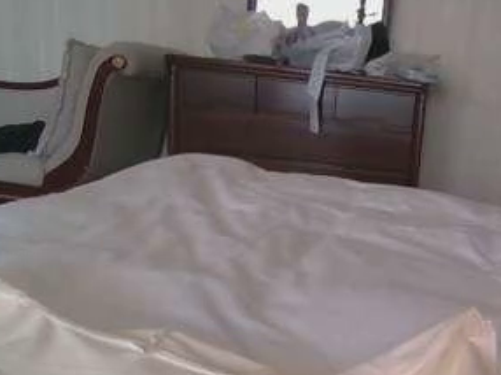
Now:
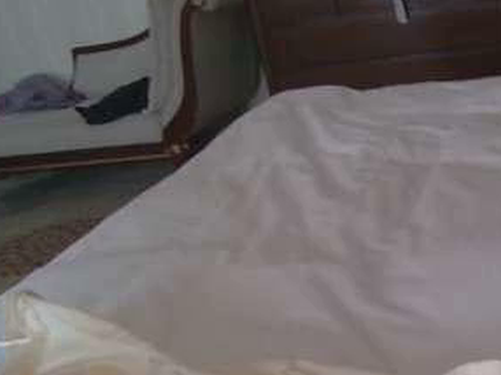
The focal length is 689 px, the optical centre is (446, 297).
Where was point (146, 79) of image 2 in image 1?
[40, 124]
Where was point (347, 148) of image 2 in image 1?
[245, 206]
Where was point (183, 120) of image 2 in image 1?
[69, 170]
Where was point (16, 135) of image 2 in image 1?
out of view
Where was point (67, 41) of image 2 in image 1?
out of view
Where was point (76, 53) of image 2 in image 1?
out of view
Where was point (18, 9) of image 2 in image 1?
out of view
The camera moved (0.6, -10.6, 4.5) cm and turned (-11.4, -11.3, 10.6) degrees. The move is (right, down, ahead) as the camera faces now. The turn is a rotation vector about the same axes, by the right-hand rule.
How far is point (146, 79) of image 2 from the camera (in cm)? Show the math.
Same point in image 1: (40, 124)
Lens distortion: too large to triangulate
Depth ≈ 323.1 cm
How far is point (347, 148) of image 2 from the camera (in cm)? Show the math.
Same point in image 1: (245, 206)
Lens distortion: small
With the camera's turn undone = (245, 206) rotated by (11.4, 11.3, -10.6) degrees = (355, 95)
Shift in y = 95 - 148 = -53 px
Pixels from centre = 95 - 297 = -202 px
Depth = (focal length × move down - pixels from centre × move ahead) / shift = (689 × (-10.6) - (-202) × 4.5) / (-53) = (-7303.4 - (-909)) / (-53) = -6394.4 / (-53) = 120.6 cm
